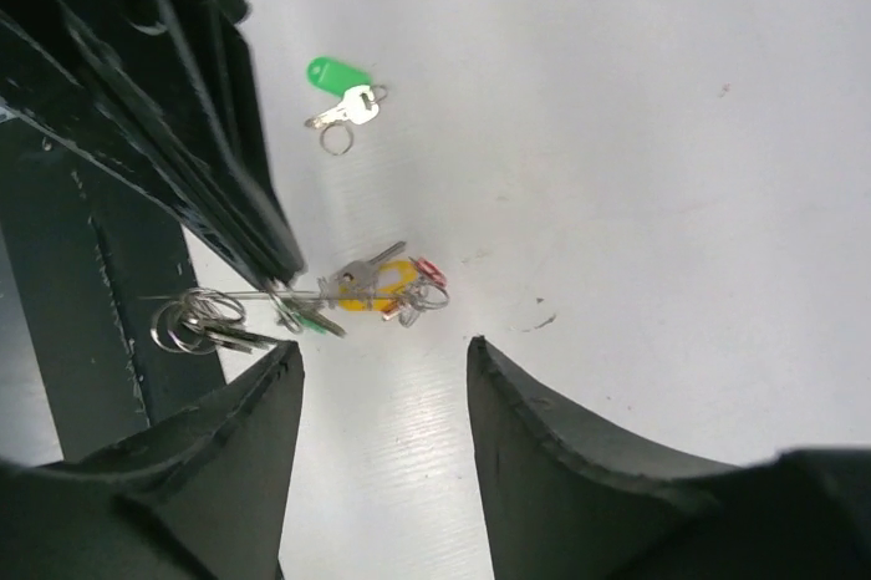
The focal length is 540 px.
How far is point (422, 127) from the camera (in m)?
0.386
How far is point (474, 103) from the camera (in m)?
0.387
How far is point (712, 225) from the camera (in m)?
0.385
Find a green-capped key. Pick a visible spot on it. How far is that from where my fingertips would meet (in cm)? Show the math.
Where the fingertips would meet: at (384, 350), depth ≈ 14.9 cm
Green-capped key: at (335, 76), depth ≈ 38.3 cm
Ahead = object depth - fingertip depth = 38.3 - 14.9 = 23.4 cm
Right of the fingertips ≈ -3.7 cm
Down from the fingertips ≈ -16.7 cm
Total distance = √(ahead² + right² + down²) = √(23.4² + (-3.7)² + (-16.7)²) = 29.0 cm
